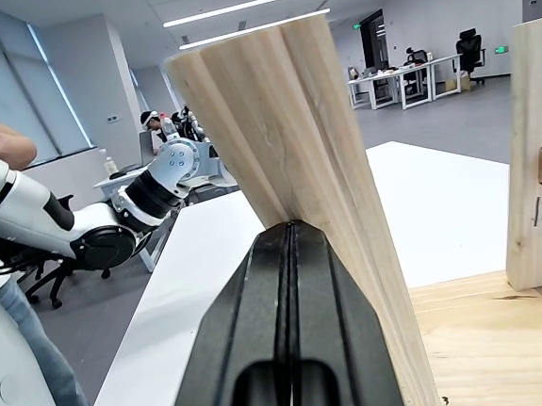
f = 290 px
Going straight from the leg located at (297, 126) to point (540, 170) covers 23.7 cm.
The depth of the leg located at (297, 126) is 9.4 cm.
From where the picture was taken, point (312, 54) is about 9.0 cm away.
Relative to the camera, point (540, 170) sits at a depth of 21.6 cm.
Between point (455, 284) and point (149, 310), the more distant from the lens is point (149, 310).
In the depth comparison of point (96, 229) and point (406, 311), the closer one is point (406, 311).
The camera sees point (383, 252) at a depth of 12.2 cm.
The vector from point (96, 229) to point (312, 54) has a length of 38.5 cm.
